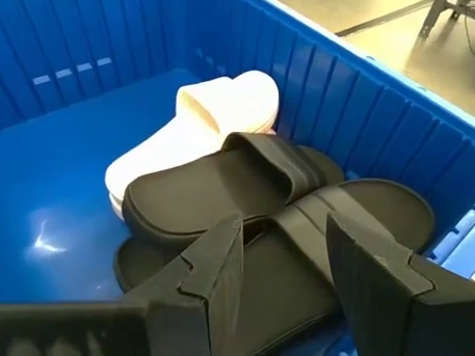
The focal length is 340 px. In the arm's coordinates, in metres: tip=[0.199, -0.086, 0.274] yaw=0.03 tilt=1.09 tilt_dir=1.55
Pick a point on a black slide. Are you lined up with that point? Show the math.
Black slide: at (246, 180)
Spot straight below the gripper: below the image
Error right in the image ≈ -0.008 m
Error up in the image ≈ 0.167 m
Image right, in the arm's axes = (cos(yaw), sin(yaw)) = (cos(0.03), sin(0.03)) = (1.000, 0.030)
Image up, in the arm's axes = (-sin(yaw), cos(yaw)) = (-0.030, 1.000)
Move = error right * image right + error up * image up = -0.008 * (1.000, 0.030) + 0.167 * (-0.030, 1.000) = (-0.013, 0.167) m
New position = tip + move = (0.199, -0.086) + (-0.013, 0.167) = (0.186, 0.081) m
Distance to move = sqrt((-0.013)^2 + 0.167^2) = 0.168 m
Lined up (within 0.02 m)? 0.168 >= 0.02, so no
